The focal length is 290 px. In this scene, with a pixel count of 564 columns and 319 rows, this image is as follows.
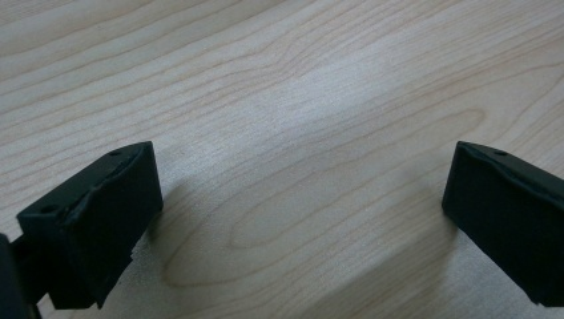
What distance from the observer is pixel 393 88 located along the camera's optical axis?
0.114 metres

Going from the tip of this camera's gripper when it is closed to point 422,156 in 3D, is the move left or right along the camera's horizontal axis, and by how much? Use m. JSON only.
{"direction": "right", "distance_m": 0.040}

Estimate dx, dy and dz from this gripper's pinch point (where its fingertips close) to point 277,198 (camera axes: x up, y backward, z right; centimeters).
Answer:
(-1.1, 1.6, -1.1)

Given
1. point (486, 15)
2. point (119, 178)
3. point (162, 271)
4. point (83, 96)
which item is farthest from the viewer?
point (486, 15)

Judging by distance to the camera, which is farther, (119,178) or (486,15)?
(486,15)

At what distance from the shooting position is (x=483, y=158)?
7.1cm

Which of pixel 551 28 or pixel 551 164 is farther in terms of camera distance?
pixel 551 28

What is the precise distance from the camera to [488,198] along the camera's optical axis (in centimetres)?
7.0

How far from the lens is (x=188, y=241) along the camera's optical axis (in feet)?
0.296

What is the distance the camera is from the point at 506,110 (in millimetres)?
111

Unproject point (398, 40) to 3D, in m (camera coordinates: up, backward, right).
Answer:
(0.051, -0.123, 0.050)

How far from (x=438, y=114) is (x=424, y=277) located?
59mm

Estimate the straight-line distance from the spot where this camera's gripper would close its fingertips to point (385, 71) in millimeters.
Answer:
50

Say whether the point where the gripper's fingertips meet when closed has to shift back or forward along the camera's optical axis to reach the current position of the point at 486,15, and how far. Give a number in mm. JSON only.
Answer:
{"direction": "forward", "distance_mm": 18}

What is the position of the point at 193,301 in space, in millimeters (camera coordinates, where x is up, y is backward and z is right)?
(-41, -84, -26)

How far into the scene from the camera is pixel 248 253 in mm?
89

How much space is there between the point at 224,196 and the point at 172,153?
0.97 inches

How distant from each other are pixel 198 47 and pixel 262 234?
8.1 centimetres

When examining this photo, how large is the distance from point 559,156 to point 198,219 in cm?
13.0

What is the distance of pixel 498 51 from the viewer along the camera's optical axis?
12.2 cm

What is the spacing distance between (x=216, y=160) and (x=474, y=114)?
0.099 metres

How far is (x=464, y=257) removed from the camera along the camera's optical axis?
90 mm

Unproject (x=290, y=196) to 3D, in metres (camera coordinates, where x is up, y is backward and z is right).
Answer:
(-0.012, -0.096, 0.003)

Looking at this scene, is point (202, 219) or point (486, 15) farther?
point (486, 15)

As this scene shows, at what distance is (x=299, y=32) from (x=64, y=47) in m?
0.098

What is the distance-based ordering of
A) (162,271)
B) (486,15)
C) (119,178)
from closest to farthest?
(119,178), (162,271), (486,15)

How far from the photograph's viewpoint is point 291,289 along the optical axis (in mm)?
85
